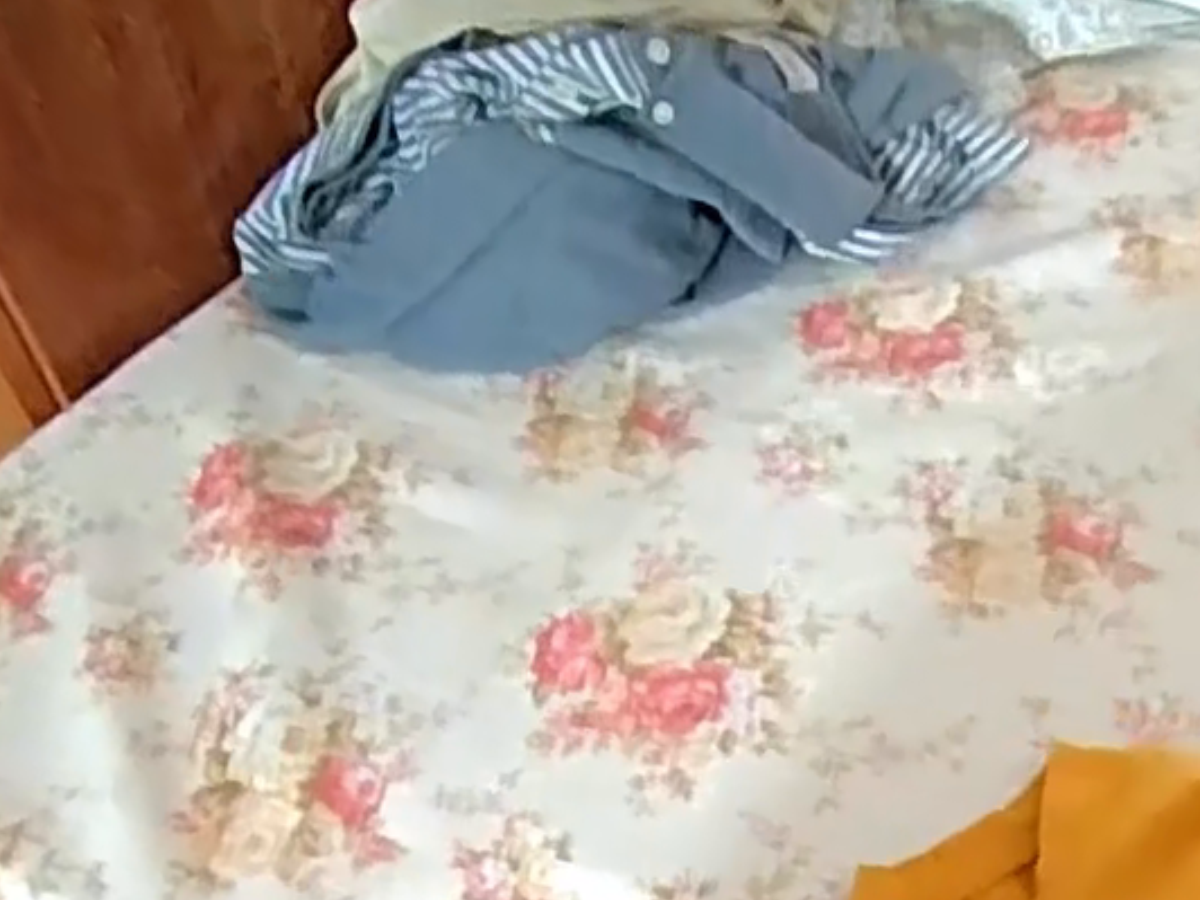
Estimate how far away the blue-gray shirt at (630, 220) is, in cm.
64.7
